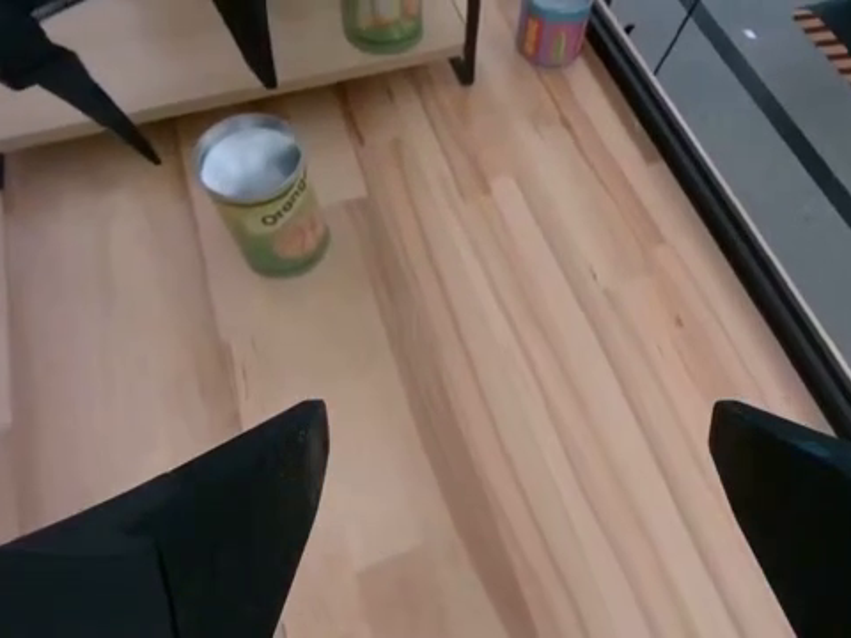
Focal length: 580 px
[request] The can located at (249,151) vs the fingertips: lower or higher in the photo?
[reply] The can located at (249,151) is higher in the photo.
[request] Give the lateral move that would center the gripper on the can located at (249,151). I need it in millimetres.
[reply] It comes to 152 mm to the left.
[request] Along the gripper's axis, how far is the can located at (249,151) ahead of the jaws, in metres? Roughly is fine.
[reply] 0.28 m forward.
